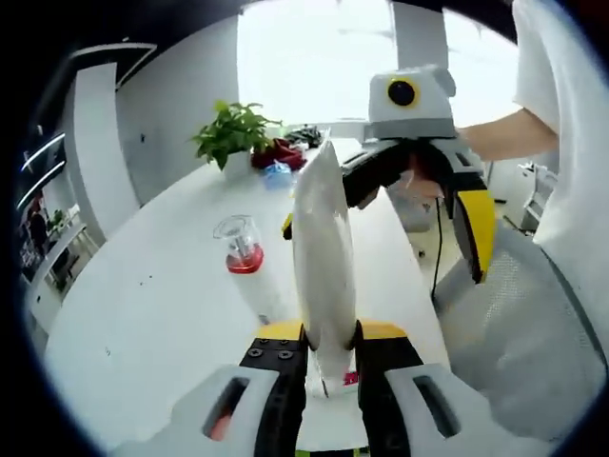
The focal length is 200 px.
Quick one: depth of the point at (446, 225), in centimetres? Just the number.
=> 179.3
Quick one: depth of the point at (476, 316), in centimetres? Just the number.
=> 20.9
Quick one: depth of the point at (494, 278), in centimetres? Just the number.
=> 19.7
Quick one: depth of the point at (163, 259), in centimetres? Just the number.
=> 39.6
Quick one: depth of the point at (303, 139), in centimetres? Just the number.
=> 121.2
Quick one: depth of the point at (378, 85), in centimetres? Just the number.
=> 13.1
